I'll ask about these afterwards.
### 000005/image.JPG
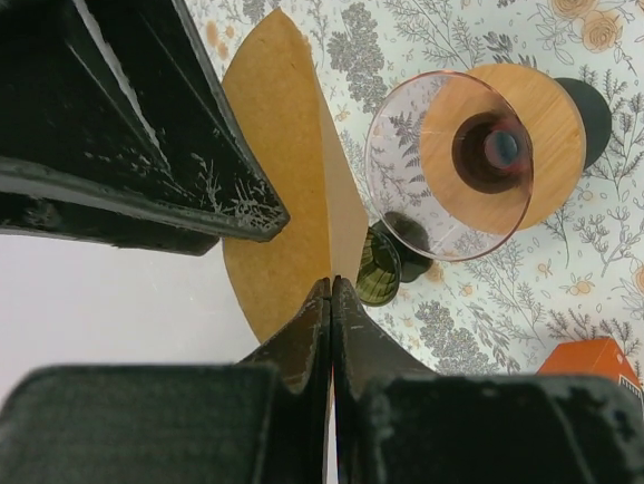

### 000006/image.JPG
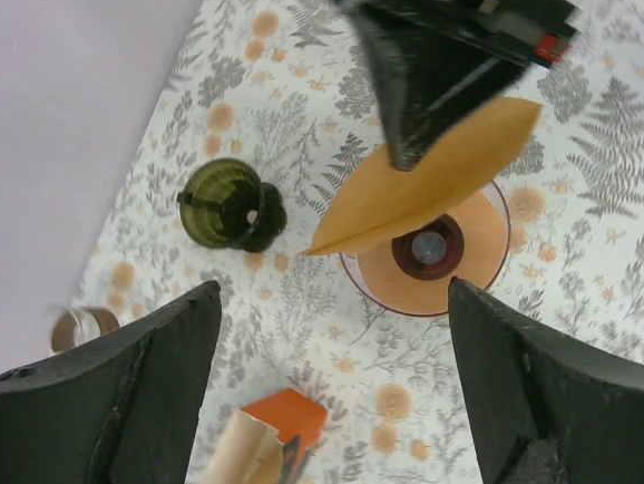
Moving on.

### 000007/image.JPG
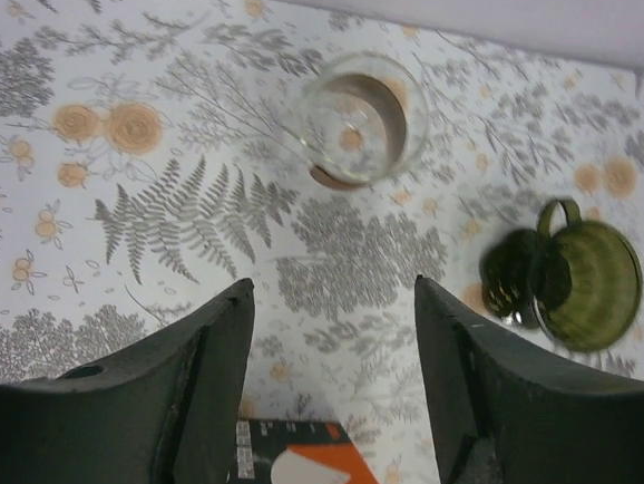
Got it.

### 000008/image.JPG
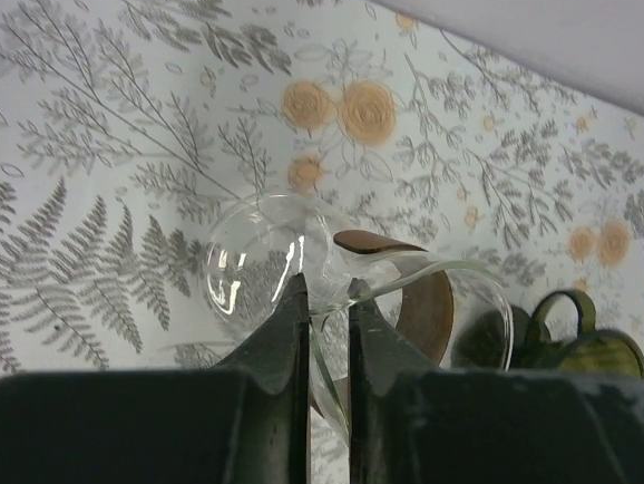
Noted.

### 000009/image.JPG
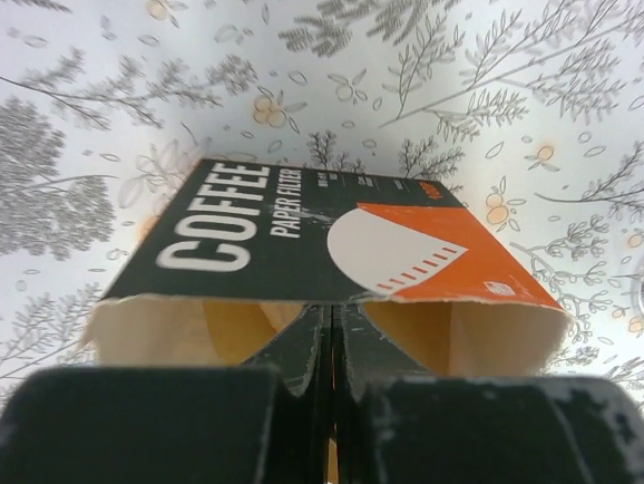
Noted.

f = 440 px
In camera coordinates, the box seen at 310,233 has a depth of 0.16 meters.
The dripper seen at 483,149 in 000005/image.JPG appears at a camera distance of 0.33 meters.
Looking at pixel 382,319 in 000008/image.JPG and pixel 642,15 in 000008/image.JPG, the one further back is pixel 642,15 in 000008/image.JPG.
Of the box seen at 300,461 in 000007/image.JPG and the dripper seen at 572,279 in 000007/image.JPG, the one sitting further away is the dripper.
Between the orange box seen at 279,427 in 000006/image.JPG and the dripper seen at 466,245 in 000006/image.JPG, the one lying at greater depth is the orange box.
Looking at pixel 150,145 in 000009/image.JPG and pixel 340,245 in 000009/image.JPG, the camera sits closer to pixel 340,245 in 000009/image.JPG.
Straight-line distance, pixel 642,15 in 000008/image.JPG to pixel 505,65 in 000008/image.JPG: 0.08 meters.
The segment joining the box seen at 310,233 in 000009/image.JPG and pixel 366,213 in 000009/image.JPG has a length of 0.03 meters.
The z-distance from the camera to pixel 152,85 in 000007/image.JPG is 0.34 meters.
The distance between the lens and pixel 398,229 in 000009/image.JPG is 0.17 meters.
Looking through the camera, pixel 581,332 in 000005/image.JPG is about 0.44 meters away.
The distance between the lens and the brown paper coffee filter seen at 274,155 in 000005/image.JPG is 0.15 meters.
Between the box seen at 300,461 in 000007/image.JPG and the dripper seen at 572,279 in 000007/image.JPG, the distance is 0.28 meters.
